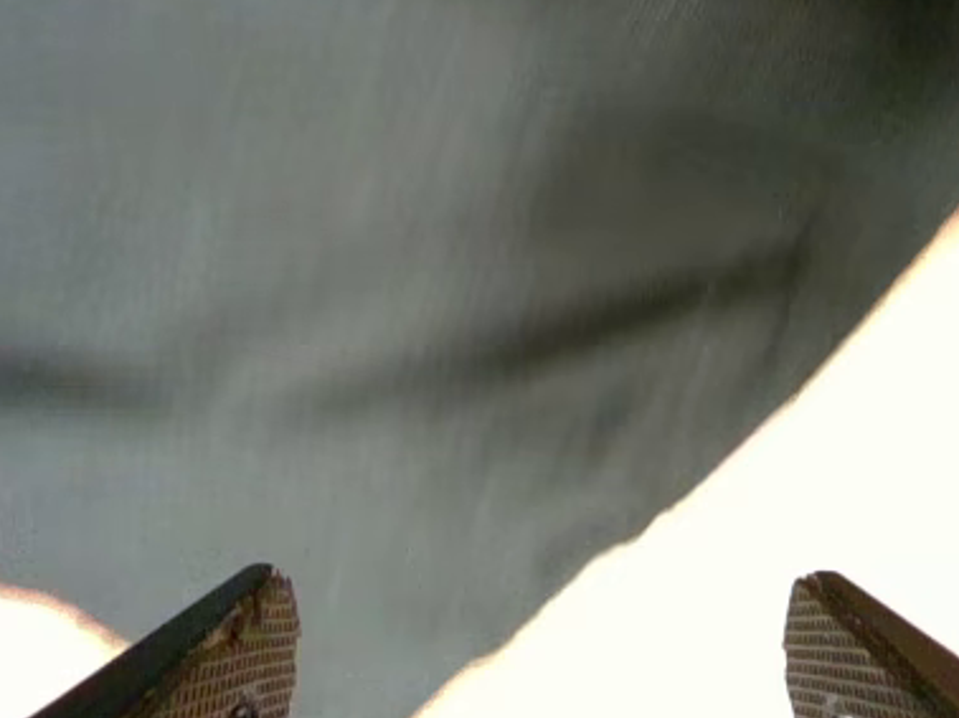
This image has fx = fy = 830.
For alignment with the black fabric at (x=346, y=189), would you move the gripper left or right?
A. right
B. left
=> B.
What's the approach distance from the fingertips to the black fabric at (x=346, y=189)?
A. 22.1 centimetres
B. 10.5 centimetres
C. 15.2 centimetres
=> B.
